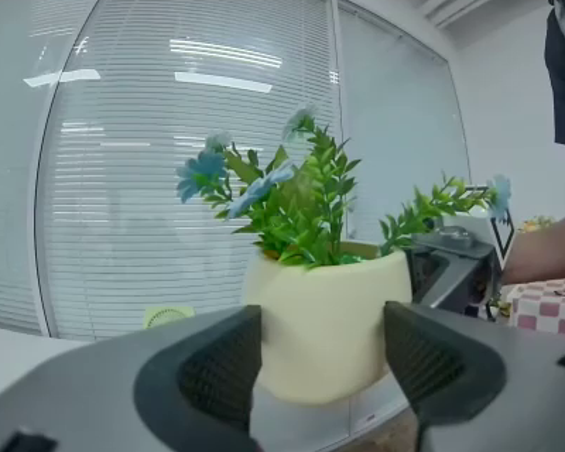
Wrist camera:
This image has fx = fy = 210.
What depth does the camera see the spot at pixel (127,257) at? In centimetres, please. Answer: The camera is 59.4cm from the spot at pixel (127,257).
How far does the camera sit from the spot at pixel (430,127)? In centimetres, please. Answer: That's 87.5cm.
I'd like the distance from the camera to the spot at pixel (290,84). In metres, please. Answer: Its depth is about 0.685m.
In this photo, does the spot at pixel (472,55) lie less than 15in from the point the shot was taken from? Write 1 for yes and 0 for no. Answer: 0
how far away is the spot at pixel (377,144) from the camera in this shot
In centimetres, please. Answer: Around 77.7cm.
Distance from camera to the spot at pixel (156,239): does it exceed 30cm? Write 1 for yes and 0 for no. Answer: 1
